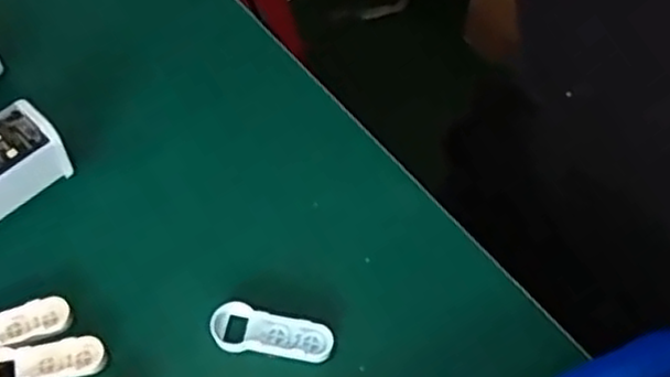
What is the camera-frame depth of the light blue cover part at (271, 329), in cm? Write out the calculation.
Edge pixels: (209, 324), (334, 339)
True size parallel to the image plane ~ 5.3 cm
Size in pixels = sqrt((334 - 209)**2 + (339 - 324)**2) = 126 px
Focal length ~ 790 px
Depth = focal length * true size / size in pixels = 790 * 5.3 / 126 = 33.2 cm
